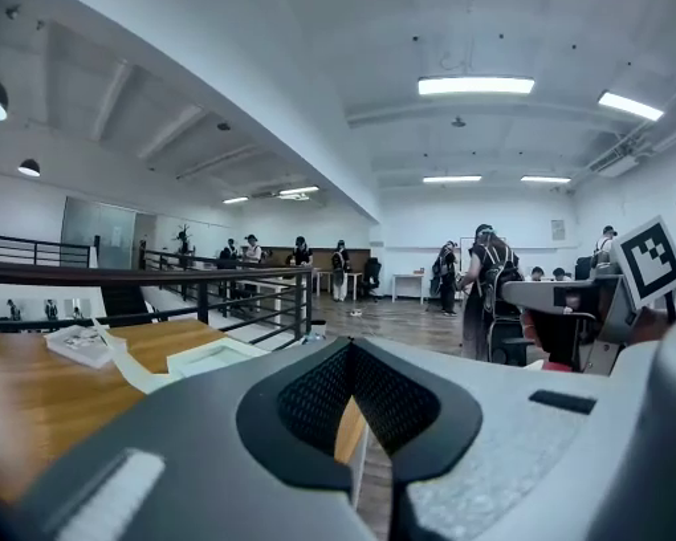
Q: How far do you reckon pixel <346, 222> is from the box at <218, 357>? Use feet.
A: Approximately 18.4 ft.
Q: Now find how far pixel <435, 80> is from pixel <399, 96>. Use feet.
A: Approximately 4.4 ft.
Q: Which is closer: pixel <399, 96>, the box at <218, 357>?
A: The box at <218, 357>.
Q: Order pixel <284, 147> and pixel <184, 188> by distance to the camera: which is closest?
A: Pixel <284, 147>.
Q: Please report the distance between the lens and pixel <353, 192>. Use feet.
A: Approximately 10.7 ft.
Q: how about pixel <210, 192>, is it farther than 50 ft from the camera
True or false?
A: False.
